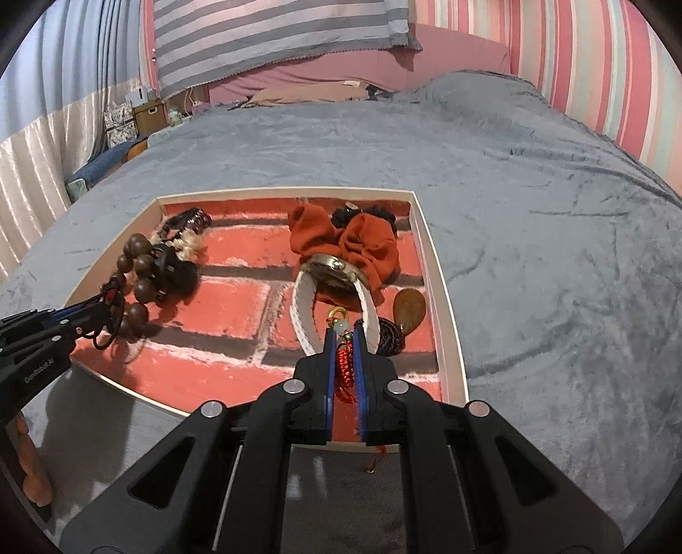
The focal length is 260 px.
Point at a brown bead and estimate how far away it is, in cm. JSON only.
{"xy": [410, 302], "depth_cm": 18.7}
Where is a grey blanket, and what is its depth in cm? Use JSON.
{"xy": [557, 237], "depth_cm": 24.2}
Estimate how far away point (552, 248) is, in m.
0.231
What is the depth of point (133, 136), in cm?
128.1
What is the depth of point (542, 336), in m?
0.159
